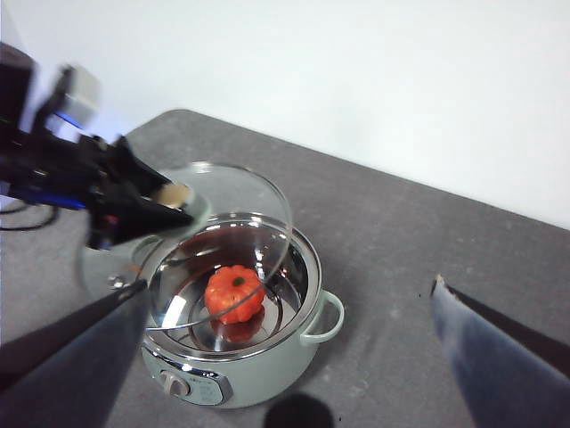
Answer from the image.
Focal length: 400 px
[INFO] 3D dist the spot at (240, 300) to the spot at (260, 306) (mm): 44
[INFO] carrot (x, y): can't see any carrot
